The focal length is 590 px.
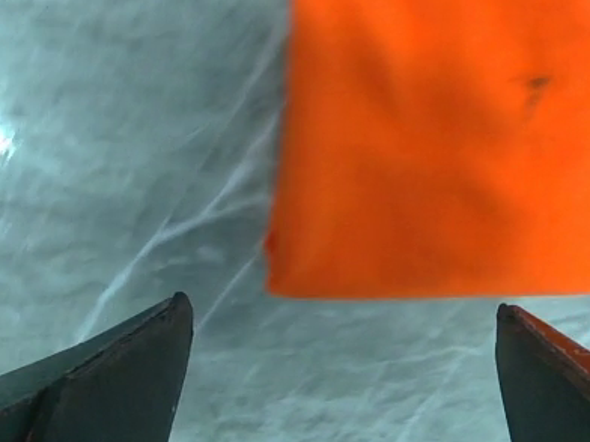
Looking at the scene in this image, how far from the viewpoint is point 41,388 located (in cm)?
9.1

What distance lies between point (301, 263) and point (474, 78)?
0.261 feet

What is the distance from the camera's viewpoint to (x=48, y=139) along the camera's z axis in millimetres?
165

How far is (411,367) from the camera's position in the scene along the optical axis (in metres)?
0.230

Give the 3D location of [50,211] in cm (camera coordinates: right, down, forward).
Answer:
(-6.7, -0.2, 17.2)

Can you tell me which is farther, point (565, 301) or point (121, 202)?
point (565, 301)

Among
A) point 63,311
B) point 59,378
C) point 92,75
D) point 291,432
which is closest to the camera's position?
point 59,378

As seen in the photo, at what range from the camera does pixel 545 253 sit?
0.210 metres

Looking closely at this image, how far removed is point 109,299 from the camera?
7.32 inches

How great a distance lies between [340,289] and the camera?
7.78 inches

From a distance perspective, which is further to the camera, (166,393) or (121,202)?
(121,202)

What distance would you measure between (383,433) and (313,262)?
94mm

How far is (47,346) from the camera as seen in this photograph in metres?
0.187

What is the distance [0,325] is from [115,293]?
3.2 cm

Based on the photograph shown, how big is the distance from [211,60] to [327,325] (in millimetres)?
99

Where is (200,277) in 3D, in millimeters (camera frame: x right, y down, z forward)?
(-29, 18, 191)

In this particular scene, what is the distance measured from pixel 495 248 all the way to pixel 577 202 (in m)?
0.035

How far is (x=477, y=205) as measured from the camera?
0.195 meters

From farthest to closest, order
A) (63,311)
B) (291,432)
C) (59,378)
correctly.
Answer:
(291,432) → (63,311) → (59,378)

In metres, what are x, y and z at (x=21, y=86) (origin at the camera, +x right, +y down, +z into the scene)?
(-0.069, -0.034, 0.159)

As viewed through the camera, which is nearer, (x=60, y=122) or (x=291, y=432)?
(x=60, y=122)

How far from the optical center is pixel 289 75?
17.4 centimetres

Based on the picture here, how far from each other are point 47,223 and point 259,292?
0.067 metres
